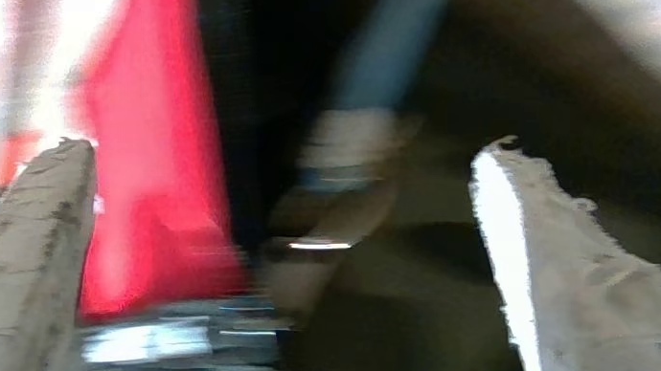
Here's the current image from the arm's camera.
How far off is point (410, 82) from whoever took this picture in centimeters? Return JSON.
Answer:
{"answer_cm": 23.1}
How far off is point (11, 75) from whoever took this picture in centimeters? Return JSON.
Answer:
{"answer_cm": 47.8}
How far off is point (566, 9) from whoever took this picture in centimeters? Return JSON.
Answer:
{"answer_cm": 23.3}
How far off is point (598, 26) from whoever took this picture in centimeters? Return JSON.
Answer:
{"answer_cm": 23.2}
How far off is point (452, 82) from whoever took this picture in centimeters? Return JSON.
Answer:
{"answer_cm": 23.9}
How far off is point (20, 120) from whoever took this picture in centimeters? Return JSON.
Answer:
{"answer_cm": 54.7}
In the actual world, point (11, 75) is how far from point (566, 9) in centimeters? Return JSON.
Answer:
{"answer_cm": 42.2}
